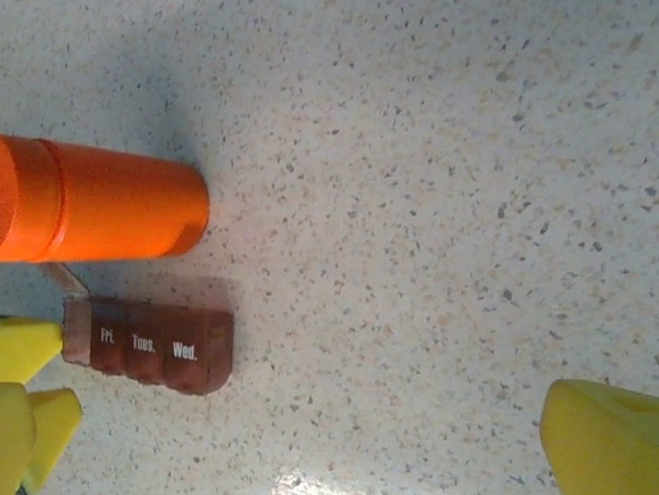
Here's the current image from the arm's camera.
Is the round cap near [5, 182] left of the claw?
Yes
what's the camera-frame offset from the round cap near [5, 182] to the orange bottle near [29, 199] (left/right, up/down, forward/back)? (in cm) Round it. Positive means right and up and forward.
(1, -1, 0)
